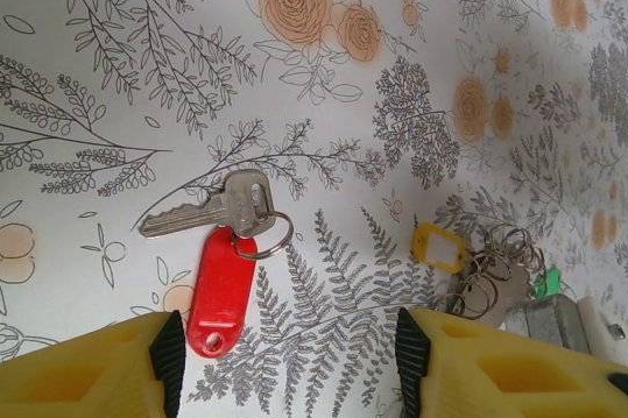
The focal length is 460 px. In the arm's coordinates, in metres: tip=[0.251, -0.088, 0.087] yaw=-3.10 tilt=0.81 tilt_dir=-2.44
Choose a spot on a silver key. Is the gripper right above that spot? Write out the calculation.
Silver key: pixel (233, 207)
Going straight down, the gripper lands at: (145, 271)
Error right in the picture ≈ 0.033 m
Error up in the picture ≈ 0.020 m
Picture right, in the arm's axes = (cos(yaw), sin(yaw)) = (cos(-3.10), sin(-3.10)) = (-0.999, -0.042)
Picture up, in the arm's axes = (-sin(yaw), cos(yaw)) = (0.042, -0.999)
Move = error right * picture right + error up * picture up = 0.033 * (-0.999, -0.042) + 0.020 * (0.042, -0.999) = (-0.032, -0.021) m
New position = tip + move = (0.251, -0.088) + (-0.032, -0.021) = (0.219, -0.109) m
Distance to move = sqrt((-0.032)^2 + (-0.021)^2) = 0.038 m
Lined up (within 0.02 m)? 0.038 >= 0.02, so no
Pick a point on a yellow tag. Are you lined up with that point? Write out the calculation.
Yellow tag: pixel (437, 248)
Going straight down, the gripper lands at: (145, 271)
Error right in the picture ≈ 0.171 m
Error up in the picture ≈ -0.012 m, after correcting for the viewing angle (in raw pixels, the point is above the landing spot)
Picture right, in the arm's axes = (cos(yaw), sin(yaw)) = (cos(-3.10), sin(-3.10)) = (-0.999, -0.042)
Picture up, in the arm's axes = (-sin(yaw), cos(yaw)) = (0.042, -0.999)
Move = error right * picture right + error up * picture up = 0.171 * (-0.999, -0.042) + (-0.012) * (0.042, -0.999) = (-0.171, 0.005) m
New position = tip + move = (0.251, -0.088) + (-0.171, 0.005) = (0.080, -0.083) m
Distance to move = sqrt((-0.171)^2 + 0.005^2) = 0.171 m
Lined up (within 0.02 m)? 0.171 >= 0.02, so no
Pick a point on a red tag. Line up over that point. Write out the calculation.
Red tag: pixel (225, 274)
Going straight down, the gripper lands at: (145, 271)
Error right in the picture ≈ 0.029 m
Error up in the picture ≈ -0.004 m
Picture right, in the arm's axes = (cos(yaw), sin(yaw)) = (cos(-3.10), sin(-3.10)) = (-0.999, -0.042)
Picture up, in the arm's axes = (-sin(yaw), cos(yaw)) = (0.042, -0.999)
Move = error right * picture right + error up * picture up = 0.029 * (-0.999, -0.042) + (-0.004) * (0.042, -0.999) = (-0.029, 0.003) m
New position = tip + move = (0.251, -0.088) + (-0.029, 0.003) = (0.222, -0.085) m
Distance to move = sqrt((-0.029)^2 + 0.003^2) = 0.029 m
Lined up to begin with (within 0.02 m)? 0.029 >= 0.02, so no
